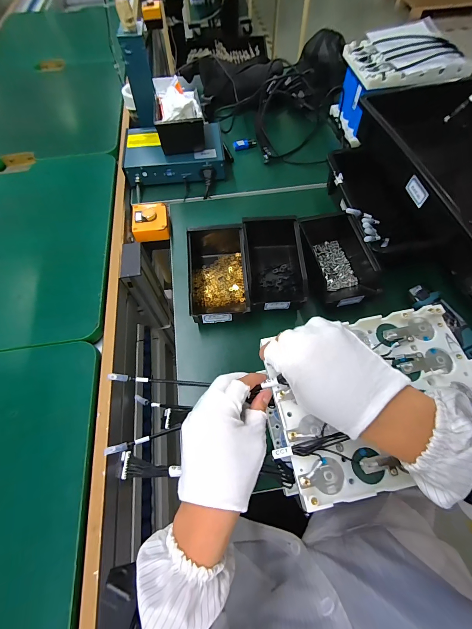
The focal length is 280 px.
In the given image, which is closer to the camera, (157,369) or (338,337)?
(338,337)

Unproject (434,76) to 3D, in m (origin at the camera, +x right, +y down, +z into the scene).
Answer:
(0.431, -0.516, 0.617)

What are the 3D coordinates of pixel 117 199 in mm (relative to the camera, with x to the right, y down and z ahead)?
(-260, -252, 624)

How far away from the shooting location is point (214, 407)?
276 millimetres

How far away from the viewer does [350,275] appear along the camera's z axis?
0.561 m

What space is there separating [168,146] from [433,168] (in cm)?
65.5

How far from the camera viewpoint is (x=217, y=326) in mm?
512

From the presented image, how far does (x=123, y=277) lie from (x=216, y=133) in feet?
1.390

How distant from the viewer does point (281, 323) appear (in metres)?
0.525

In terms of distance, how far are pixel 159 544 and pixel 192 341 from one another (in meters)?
0.297

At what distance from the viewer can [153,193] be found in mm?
698

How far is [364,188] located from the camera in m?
0.642

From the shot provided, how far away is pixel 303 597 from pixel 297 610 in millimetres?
22

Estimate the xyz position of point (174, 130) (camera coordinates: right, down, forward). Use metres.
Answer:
(-0.136, -0.407, 0.628)

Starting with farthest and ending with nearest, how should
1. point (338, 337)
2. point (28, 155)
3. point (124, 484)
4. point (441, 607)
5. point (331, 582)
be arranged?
point (28, 155) → point (124, 484) → point (331, 582) → point (441, 607) → point (338, 337)

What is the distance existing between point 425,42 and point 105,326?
3.118 feet

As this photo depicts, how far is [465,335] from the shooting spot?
1.552 feet

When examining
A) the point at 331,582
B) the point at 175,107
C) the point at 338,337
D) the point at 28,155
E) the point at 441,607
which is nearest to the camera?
the point at 338,337

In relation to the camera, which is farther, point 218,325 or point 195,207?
point 195,207

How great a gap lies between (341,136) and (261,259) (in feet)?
1.406

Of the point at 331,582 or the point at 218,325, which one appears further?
the point at 218,325

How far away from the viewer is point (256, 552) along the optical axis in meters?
0.473

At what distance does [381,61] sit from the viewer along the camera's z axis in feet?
2.126
